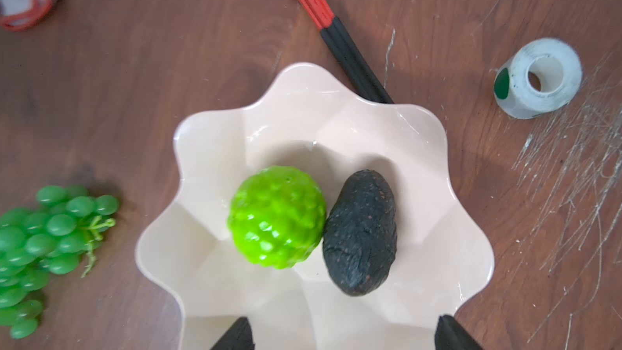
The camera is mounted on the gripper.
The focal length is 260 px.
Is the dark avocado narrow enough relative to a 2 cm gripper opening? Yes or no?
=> no
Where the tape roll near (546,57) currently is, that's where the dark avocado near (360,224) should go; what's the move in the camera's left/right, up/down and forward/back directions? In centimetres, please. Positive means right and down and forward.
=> (+14.9, -12.1, +1.8)
